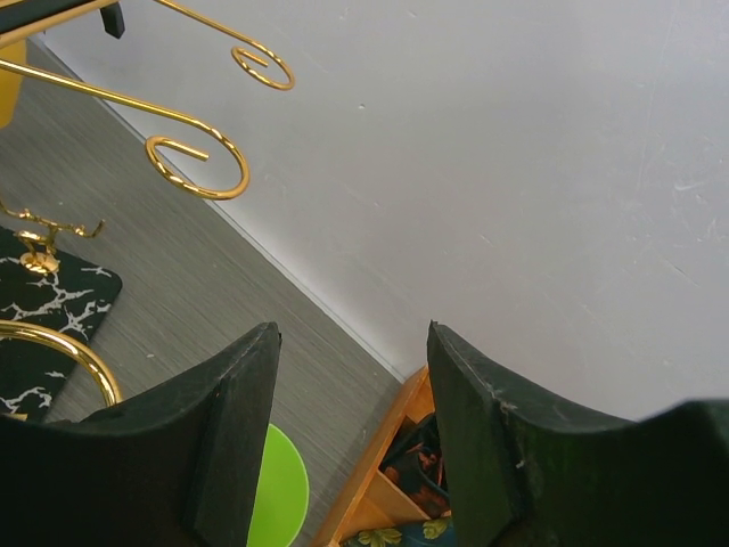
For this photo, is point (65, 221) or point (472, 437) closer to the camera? Point (472, 437).
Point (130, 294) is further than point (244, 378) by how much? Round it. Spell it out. Thirty-six centimetres.
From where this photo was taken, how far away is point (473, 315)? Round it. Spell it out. Fifty-four centimetres.
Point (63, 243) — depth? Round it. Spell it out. Forty-five centimetres.
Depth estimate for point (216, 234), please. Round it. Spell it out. Fifty-eight centimetres.
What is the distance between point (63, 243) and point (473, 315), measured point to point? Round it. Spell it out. Forty-six centimetres.
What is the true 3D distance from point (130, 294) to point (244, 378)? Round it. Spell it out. Forty-one centimetres.
